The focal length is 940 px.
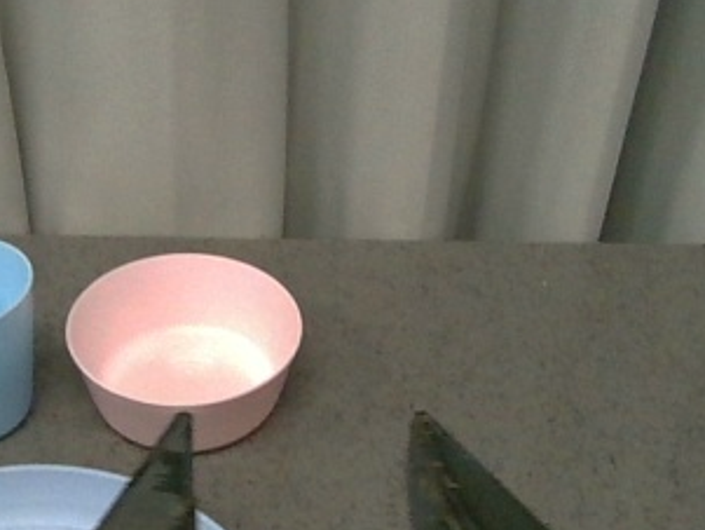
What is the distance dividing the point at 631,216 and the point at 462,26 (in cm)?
20.2

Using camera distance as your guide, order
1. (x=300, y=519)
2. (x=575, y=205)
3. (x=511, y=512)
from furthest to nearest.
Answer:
(x=575, y=205)
(x=300, y=519)
(x=511, y=512)

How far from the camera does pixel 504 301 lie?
58.8 centimetres

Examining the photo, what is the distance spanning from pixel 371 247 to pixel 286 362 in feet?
0.620

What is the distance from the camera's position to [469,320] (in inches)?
22.40

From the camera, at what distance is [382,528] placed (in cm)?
43.3

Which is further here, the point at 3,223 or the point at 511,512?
the point at 3,223

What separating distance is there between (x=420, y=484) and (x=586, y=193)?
1.854 ft

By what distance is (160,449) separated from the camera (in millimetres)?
92

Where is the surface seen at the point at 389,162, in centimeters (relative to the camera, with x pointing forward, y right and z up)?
(60.9, 2.2, 6.6)

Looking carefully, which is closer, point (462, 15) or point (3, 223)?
point (462, 15)

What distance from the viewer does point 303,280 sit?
589 mm

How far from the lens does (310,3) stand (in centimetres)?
56.2

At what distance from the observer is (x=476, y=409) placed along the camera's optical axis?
50.4cm

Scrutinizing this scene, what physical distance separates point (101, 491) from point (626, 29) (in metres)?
0.395

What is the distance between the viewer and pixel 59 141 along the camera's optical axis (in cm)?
57.6

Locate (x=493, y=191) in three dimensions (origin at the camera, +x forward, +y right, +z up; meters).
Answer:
(0.660, 0.094, 0.051)

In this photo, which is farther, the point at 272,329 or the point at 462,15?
the point at 462,15

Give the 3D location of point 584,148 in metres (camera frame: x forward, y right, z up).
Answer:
(0.617, 0.144, 0.074)

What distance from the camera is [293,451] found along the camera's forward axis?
46.7cm

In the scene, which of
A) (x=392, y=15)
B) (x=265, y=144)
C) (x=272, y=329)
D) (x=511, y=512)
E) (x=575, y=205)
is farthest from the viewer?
(x=575, y=205)

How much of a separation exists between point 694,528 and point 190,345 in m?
0.262

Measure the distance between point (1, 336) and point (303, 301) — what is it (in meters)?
0.208
